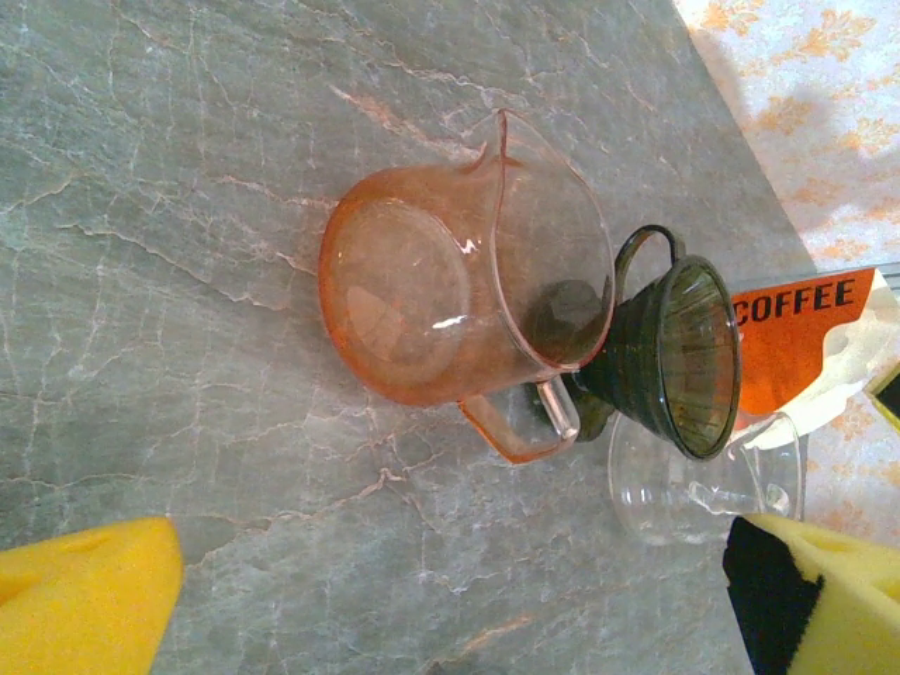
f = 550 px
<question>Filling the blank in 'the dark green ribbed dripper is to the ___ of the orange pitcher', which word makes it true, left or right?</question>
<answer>Right</answer>
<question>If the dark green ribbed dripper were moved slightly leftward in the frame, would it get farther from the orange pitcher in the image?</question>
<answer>No</answer>
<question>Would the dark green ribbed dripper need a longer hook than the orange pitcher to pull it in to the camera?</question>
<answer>Yes</answer>
